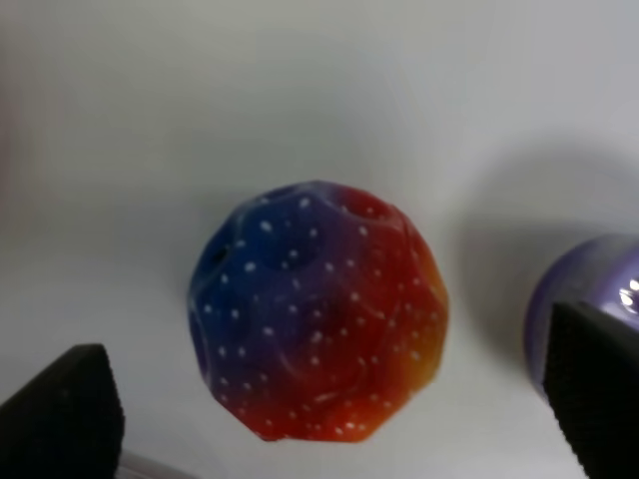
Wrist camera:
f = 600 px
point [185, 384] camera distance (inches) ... 6.5
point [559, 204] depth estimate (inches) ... 6.7
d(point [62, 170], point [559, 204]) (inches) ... 5.5
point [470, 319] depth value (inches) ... 6.7
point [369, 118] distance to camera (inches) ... 6.7
